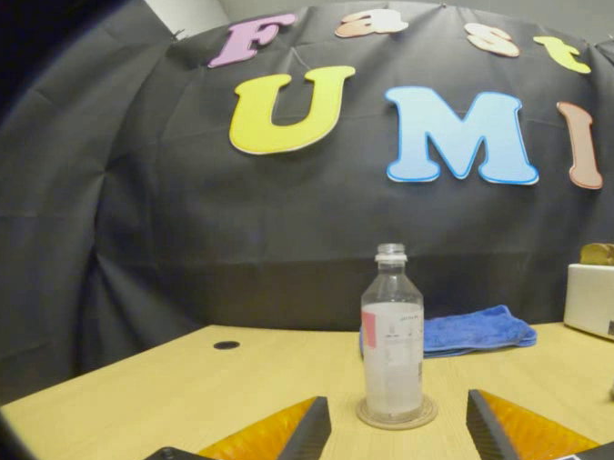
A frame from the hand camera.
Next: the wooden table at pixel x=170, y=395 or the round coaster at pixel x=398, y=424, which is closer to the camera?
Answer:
The round coaster is the nearer one.
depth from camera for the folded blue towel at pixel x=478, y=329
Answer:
Close to 45 centimetres.
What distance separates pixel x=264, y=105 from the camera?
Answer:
About 73 centimetres from the camera.
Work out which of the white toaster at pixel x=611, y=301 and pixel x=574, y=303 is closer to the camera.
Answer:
Looks like the white toaster at pixel x=611, y=301.
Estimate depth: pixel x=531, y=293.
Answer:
51 centimetres or so.
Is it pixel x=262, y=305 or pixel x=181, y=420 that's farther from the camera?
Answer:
Pixel x=262, y=305 is the farther one.
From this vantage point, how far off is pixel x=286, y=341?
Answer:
Estimated at 58 centimetres.
